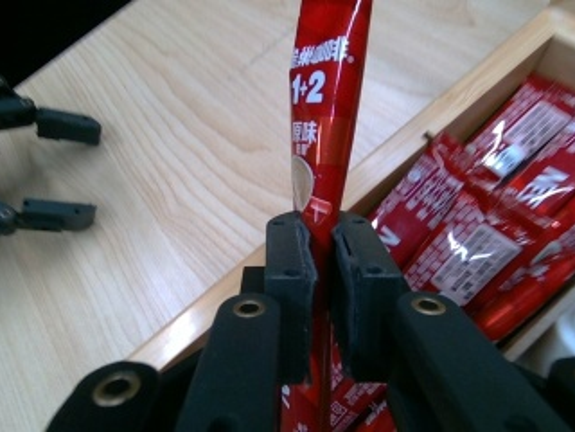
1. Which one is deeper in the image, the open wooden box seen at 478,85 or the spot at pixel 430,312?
the open wooden box seen at 478,85
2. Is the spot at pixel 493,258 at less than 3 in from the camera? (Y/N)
N
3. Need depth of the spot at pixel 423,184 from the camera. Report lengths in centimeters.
roughly 14.3 cm
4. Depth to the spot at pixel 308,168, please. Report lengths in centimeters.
roughly 9.2 cm
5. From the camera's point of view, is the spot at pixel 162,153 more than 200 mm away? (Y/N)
Y
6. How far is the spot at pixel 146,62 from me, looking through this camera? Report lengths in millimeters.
roughly 314 mm
